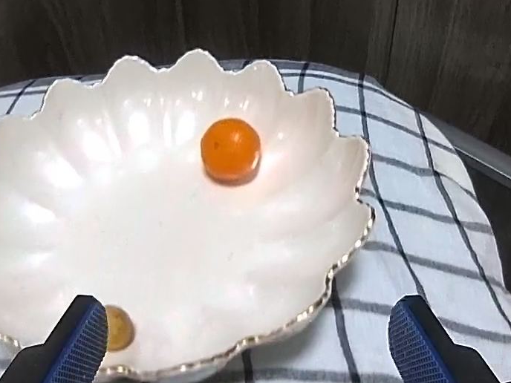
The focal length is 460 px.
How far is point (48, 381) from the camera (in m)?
0.08
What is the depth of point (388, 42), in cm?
48.8
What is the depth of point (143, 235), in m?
0.32
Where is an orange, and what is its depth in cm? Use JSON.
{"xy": [231, 150], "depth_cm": 33.2}
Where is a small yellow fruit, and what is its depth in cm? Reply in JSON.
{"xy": [118, 325], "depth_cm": 24.1}
